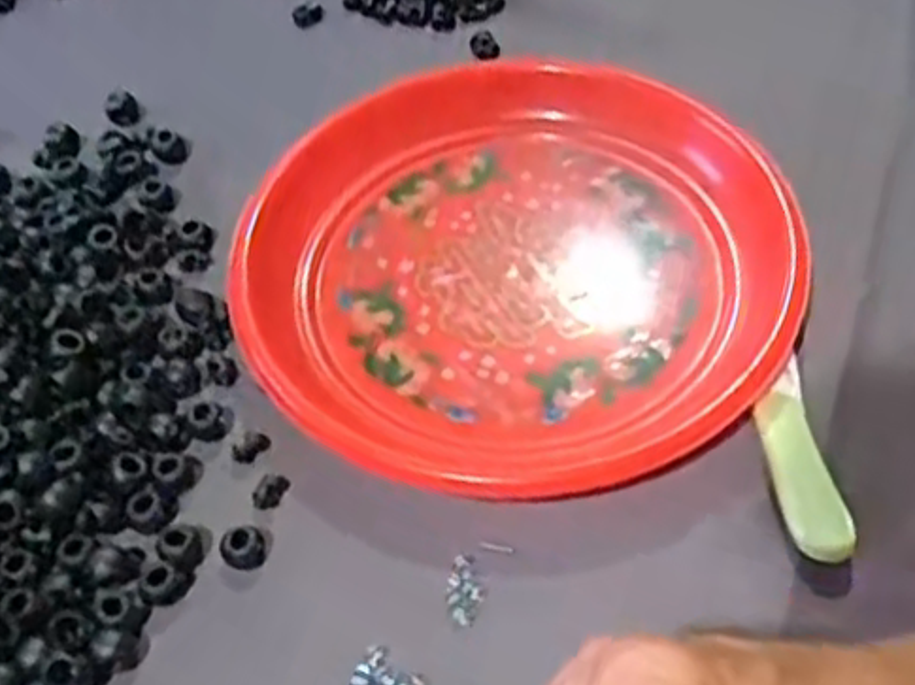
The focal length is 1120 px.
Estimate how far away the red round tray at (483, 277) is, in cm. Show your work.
Edge pixels: (225, 277), (810, 277)
Actual size ≈ 24.5 cm
Apparent size = 810 − 225 = 585 px
Distance = focal length × actual size / apparent size = 1120 × 24.5 / 585 = 46.9 cm
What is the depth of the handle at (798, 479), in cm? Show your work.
Edge pixels: (766, 396), (838, 563)
Actual size ≈ 6.7 cm
Apparent size = √((838 − 766)² + (563 − 396)²) = 182 px
Distance = focal length × actual size / apparent size = 1120 × 6.7 / 182 = 41.2 cm
